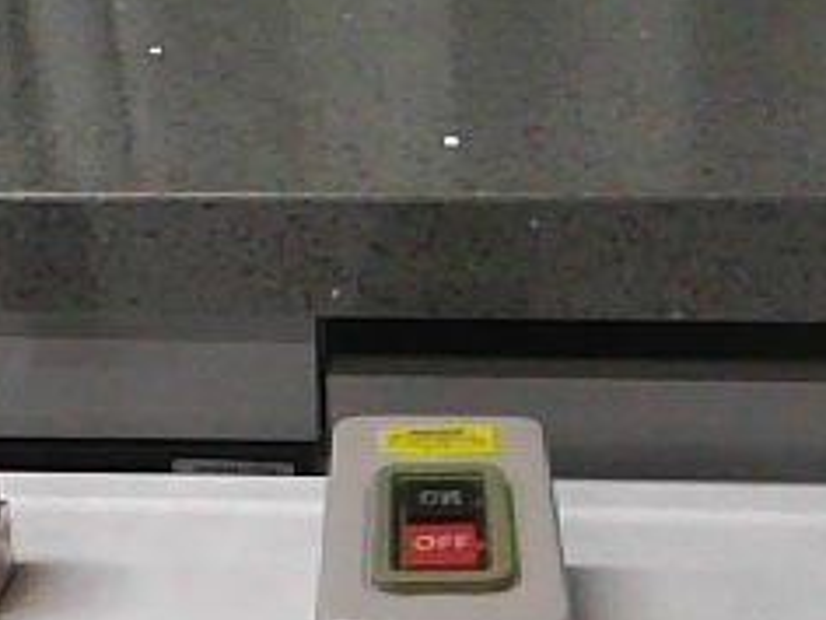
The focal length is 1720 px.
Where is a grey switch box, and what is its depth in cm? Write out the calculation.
Location: (449, 600)
Endpoints: (316, 609), (572, 609)
Span in pixels = 572 - 316 = 256 px
Real span ~ 5.6 cm
Distance = focal length * real span / span in pixels = 1720 * 5.6 / 256 = 37.6 cm
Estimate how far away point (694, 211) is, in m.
0.482
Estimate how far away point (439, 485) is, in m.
0.428
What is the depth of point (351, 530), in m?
0.416
